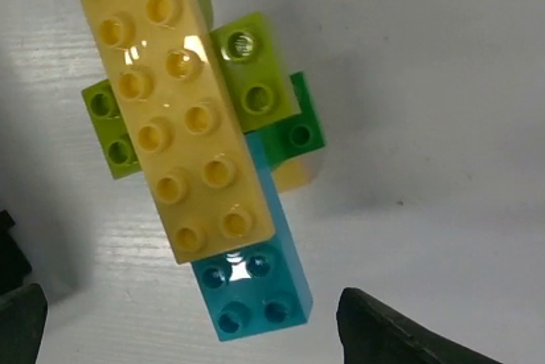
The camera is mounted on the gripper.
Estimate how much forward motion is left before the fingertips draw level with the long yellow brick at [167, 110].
46 mm
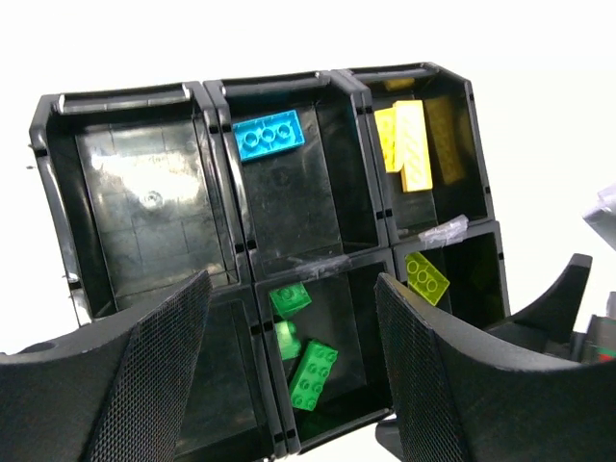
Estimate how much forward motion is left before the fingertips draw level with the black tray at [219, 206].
114 mm
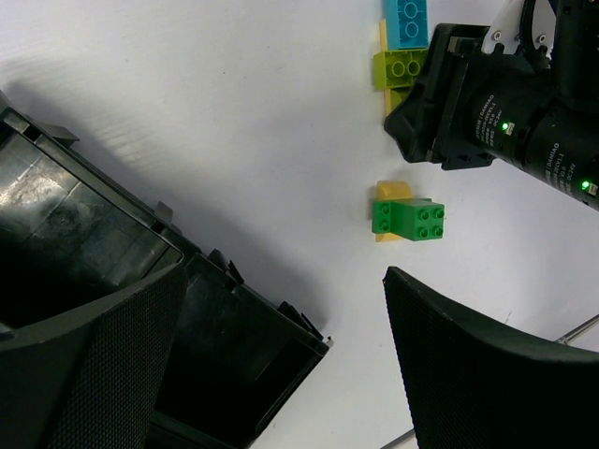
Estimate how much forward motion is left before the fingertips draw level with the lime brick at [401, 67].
244 mm
